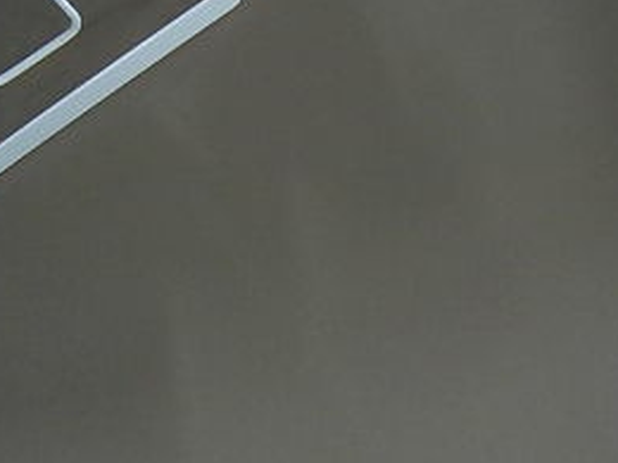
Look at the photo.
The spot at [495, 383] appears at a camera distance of 0.376 m.
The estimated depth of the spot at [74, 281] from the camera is 0.418 m.
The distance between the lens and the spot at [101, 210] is 0.424 m.
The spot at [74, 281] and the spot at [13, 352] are 0.034 m apart.
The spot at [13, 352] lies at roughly 0.415 m from the camera.
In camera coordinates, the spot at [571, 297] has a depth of 0.379 m.
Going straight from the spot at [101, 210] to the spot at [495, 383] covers 0.161 m.
